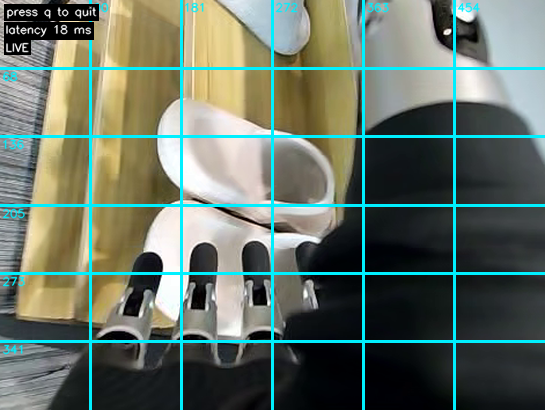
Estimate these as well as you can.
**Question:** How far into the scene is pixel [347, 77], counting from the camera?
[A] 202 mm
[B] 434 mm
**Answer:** [B]

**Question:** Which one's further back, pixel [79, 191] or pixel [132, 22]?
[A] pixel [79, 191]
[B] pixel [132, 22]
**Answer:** [A]

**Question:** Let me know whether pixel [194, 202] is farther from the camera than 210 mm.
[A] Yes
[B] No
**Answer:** [A]

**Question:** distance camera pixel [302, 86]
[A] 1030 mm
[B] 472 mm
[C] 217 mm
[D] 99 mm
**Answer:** [B]

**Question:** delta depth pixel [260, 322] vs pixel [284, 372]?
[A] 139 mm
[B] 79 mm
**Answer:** [B]

